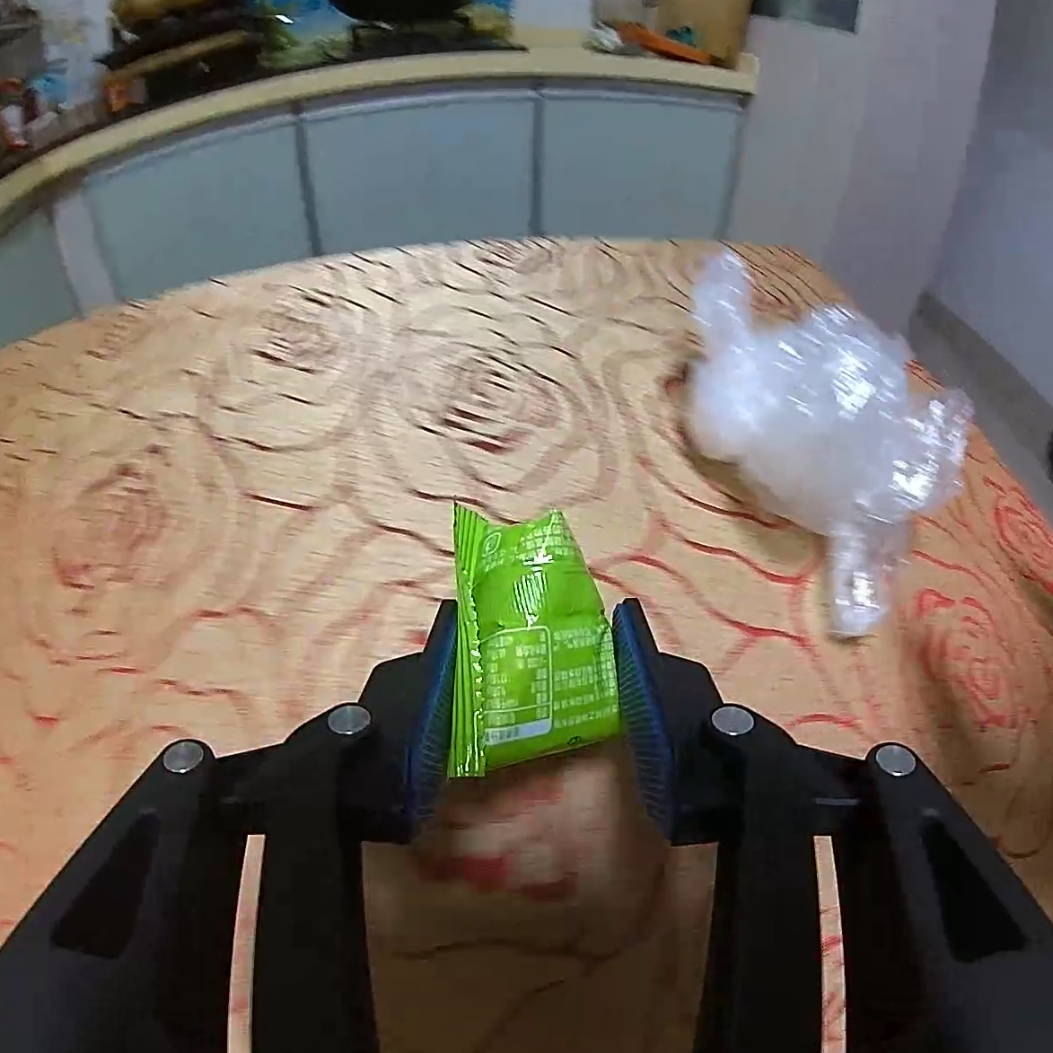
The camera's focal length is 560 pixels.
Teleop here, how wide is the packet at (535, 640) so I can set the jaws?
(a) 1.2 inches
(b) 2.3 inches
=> (a)
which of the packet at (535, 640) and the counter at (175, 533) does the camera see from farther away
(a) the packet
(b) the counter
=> (b)
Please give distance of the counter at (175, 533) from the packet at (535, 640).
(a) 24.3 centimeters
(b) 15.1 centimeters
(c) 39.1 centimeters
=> (b)
